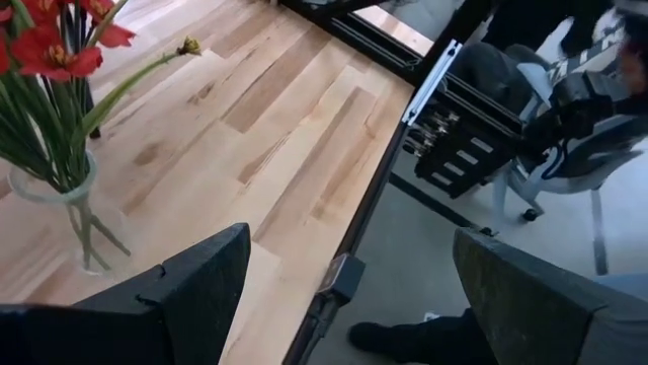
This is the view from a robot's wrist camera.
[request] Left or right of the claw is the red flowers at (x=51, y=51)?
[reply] Left, as far as I can tell.
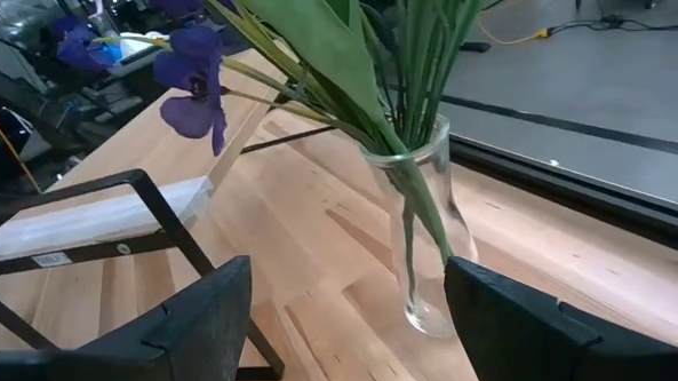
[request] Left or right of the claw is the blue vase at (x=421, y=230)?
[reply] Right, as far as I can tell.
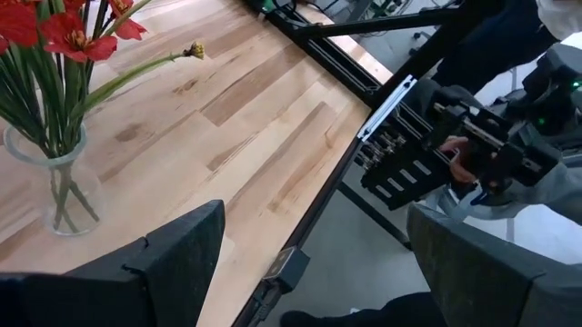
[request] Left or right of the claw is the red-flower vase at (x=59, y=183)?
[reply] Left, as far as I can tell.
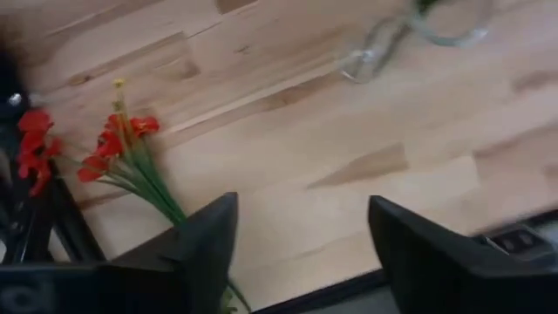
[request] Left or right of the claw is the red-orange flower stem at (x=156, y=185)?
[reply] Left, as far as I can tell.
